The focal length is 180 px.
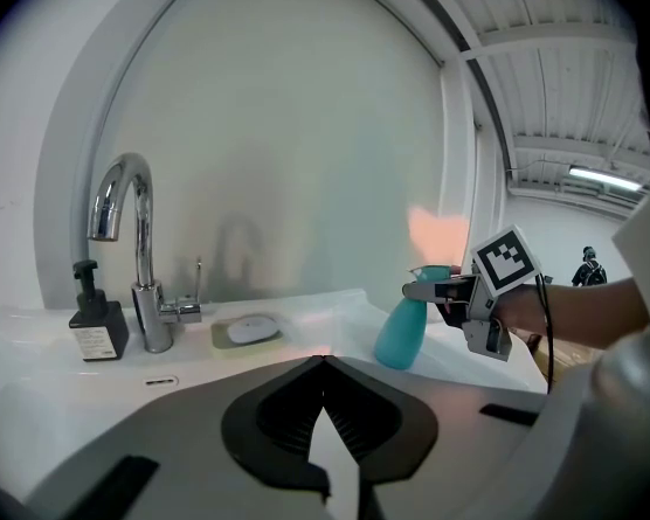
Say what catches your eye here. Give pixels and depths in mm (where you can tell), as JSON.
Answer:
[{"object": "black soap dispenser", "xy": [97, 318]}, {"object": "bottle", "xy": [400, 333], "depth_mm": 273}]

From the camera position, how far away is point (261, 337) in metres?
0.28

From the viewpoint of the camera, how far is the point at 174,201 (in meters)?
0.33

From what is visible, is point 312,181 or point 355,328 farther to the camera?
point 312,181

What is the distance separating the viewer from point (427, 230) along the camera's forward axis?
1.04 m

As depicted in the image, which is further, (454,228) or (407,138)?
(454,228)

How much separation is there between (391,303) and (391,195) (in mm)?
566

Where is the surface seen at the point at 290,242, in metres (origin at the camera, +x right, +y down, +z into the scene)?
(-0.104, -0.053, 0.524)

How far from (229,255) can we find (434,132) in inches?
55.16

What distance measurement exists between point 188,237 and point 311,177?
38.8cm

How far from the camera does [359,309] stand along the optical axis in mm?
510

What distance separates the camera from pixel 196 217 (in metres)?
0.37

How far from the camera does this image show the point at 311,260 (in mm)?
579

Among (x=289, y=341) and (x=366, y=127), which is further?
(x=366, y=127)

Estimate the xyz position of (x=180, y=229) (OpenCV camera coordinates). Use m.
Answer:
(-0.346, -0.076, 0.350)

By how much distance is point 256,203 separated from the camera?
44.6 cm

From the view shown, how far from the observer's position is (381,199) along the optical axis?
72.5 cm

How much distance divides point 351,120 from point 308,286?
0.63 m
